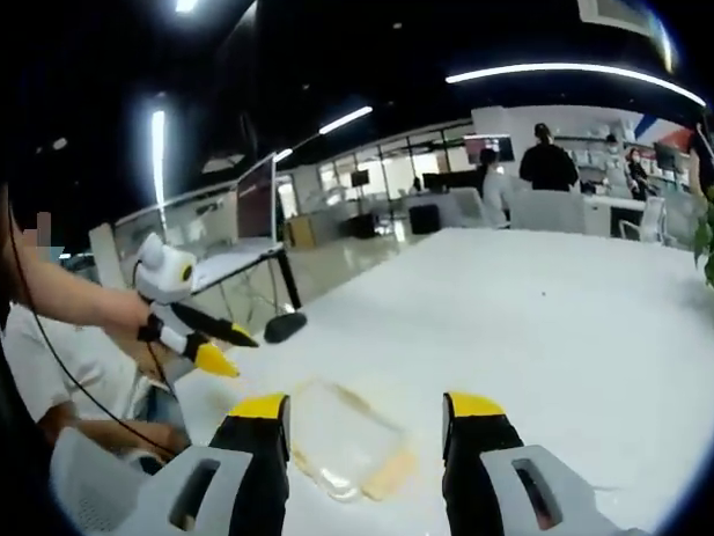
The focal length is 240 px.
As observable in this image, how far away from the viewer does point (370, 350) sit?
380 millimetres

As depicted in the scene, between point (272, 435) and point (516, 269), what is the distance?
2.144 ft

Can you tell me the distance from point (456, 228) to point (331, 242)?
14.215 feet

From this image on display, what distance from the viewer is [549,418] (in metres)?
0.167

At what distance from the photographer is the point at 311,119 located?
161.69 inches

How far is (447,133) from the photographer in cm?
467.9

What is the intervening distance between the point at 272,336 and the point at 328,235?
484.9 centimetres

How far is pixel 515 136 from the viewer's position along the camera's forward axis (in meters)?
3.834

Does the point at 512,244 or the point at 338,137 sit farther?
the point at 338,137

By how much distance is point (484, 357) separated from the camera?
299mm

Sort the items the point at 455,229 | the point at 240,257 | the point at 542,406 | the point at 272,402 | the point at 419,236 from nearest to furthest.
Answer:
the point at 272,402, the point at 542,406, the point at 240,257, the point at 455,229, the point at 419,236

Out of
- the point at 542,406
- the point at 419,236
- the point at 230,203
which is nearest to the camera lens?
the point at 542,406

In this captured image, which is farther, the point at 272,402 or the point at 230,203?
the point at 230,203

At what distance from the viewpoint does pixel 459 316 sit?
1.358ft

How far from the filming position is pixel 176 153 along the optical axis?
309.8 centimetres

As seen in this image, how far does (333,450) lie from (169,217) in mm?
5731

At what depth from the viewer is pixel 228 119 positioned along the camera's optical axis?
2989 millimetres

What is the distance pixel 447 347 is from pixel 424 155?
17.717ft

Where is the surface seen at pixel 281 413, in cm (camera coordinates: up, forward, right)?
(-5.8, 8.3, -3.1)

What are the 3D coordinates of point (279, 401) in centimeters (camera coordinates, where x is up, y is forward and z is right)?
(-5.8, 9.3, -3.5)

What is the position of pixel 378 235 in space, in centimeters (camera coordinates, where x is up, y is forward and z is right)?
(68.1, 511.0, 45.9)

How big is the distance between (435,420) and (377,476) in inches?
3.57

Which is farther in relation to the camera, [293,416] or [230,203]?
[230,203]
